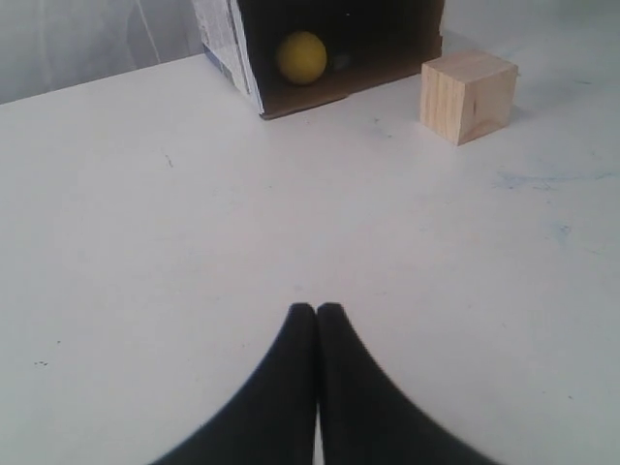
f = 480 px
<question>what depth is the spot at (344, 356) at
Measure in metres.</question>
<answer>0.089 m</answer>
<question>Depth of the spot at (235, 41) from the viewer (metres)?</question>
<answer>0.487 m</answer>
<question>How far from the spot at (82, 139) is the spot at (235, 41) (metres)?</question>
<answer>0.200 m</answer>
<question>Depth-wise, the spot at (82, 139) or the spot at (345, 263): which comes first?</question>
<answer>the spot at (345, 263)</answer>
